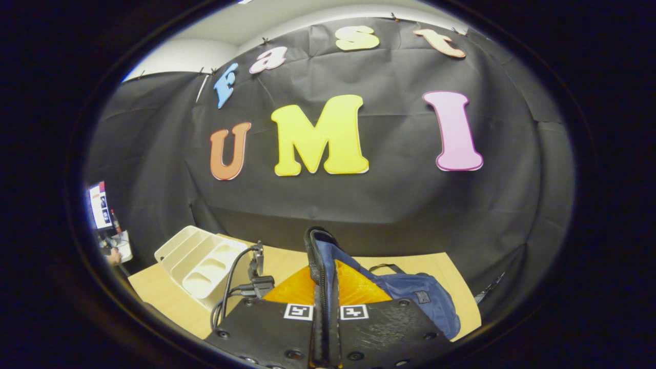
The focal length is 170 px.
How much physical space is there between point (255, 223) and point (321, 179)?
385 mm

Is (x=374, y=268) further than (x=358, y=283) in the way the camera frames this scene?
Yes

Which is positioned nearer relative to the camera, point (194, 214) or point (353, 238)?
point (353, 238)

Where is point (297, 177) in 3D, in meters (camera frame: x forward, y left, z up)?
(0.578, 0.113, 0.049)

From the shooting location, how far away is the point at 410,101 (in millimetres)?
412

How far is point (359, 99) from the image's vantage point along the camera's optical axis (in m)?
0.47

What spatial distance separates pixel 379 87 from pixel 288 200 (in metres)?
0.57

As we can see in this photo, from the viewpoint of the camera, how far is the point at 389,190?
48.5cm

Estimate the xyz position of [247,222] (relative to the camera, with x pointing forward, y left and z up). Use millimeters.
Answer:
(679, 377, -174)

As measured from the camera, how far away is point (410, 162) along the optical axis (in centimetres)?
44.6

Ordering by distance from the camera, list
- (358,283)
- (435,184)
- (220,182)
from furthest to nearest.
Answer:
(220,182) → (435,184) → (358,283)

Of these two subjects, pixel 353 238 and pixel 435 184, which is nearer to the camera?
pixel 435 184

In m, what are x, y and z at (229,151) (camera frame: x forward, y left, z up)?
(0.657, 0.476, 0.201)

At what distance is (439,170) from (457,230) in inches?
10.91

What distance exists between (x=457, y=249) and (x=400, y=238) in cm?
28.7

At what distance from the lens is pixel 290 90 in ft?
1.74

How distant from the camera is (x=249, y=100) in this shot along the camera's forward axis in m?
0.60

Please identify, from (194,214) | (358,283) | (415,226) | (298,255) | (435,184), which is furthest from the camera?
(194,214)

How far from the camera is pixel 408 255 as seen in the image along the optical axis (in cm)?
54.5

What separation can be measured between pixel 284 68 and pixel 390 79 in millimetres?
466

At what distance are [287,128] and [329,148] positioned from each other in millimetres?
191

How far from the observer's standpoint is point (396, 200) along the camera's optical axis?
48.3 centimetres

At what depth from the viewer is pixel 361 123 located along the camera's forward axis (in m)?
0.48
